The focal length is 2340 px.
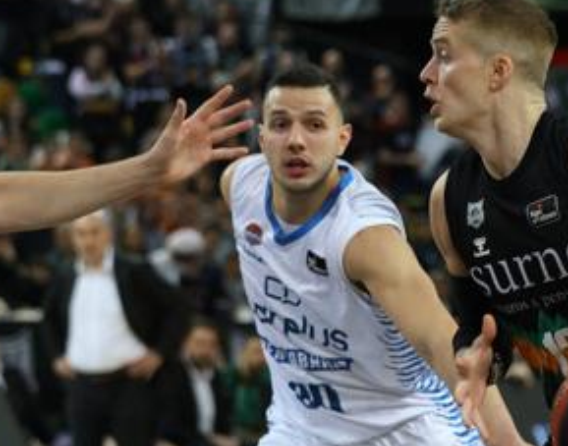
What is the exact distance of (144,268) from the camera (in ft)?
46.2

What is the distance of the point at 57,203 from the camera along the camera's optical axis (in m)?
6.40

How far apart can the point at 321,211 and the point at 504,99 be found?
1656 millimetres

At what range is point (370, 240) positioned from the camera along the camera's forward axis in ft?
24.4

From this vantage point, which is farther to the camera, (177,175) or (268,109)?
(268,109)

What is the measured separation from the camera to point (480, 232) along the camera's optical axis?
6.10 metres

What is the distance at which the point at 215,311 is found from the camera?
56.8 feet

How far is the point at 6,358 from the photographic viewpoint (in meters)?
15.9

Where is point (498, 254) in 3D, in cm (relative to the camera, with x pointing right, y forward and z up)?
(55, 605, -8)

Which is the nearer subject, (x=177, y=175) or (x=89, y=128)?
(x=177, y=175)

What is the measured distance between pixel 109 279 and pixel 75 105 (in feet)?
26.5

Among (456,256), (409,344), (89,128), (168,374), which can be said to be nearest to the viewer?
(456,256)

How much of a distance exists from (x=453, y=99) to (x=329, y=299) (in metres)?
1.58

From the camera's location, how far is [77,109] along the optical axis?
21782mm

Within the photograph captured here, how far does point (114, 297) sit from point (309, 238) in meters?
6.46

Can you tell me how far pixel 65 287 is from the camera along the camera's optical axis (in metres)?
14.1

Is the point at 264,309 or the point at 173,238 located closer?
the point at 264,309

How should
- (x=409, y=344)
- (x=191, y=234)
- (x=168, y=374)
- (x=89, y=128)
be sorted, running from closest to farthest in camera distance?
(x=409, y=344), (x=168, y=374), (x=191, y=234), (x=89, y=128)

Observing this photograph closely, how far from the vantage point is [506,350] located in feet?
20.6

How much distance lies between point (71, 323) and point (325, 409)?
6499 millimetres

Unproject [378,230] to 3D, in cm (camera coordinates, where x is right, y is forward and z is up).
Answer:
(30, 750, -3)

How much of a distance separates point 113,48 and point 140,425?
9342mm

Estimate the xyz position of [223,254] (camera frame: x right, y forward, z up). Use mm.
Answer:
(-479, 18416, -247)
